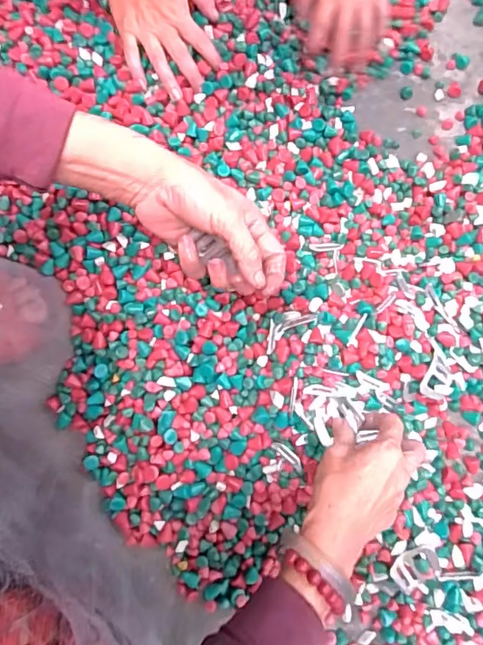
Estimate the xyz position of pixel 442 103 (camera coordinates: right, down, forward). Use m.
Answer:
(0.236, -0.258, 0.551)

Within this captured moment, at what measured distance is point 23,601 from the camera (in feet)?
1.53

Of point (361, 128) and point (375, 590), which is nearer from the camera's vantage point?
point (375, 590)

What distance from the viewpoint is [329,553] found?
0.34m

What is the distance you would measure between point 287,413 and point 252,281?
0.533ft

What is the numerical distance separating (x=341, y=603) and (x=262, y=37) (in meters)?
0.55

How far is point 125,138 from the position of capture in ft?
1.14

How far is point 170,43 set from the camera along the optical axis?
1.763 feet

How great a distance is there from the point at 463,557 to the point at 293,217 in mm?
362

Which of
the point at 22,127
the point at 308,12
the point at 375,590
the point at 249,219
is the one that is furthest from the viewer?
the point at 308,12

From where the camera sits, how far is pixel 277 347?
1.598 ft

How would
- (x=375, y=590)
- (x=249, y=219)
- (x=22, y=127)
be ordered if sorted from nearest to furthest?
1. (x=22, y=127)
2. (x=249, y=219)
3. (x=375, y=590)

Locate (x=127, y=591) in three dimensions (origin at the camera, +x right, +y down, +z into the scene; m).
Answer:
(-0.097, 0.234, 0.467)

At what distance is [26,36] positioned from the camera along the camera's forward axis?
57.9 cm

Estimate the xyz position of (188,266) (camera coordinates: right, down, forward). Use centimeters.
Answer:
(-3.8, -4.4, 38.4)

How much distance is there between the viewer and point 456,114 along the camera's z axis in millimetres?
545

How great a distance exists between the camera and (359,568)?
471 mm

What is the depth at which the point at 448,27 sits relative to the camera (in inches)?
22.45

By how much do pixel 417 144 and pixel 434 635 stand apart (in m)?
0.50

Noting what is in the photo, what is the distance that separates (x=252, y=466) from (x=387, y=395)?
0.15 metres

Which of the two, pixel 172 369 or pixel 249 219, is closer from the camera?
pixel 249 219

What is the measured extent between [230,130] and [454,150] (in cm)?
25.3

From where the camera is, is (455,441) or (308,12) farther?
(308,12)
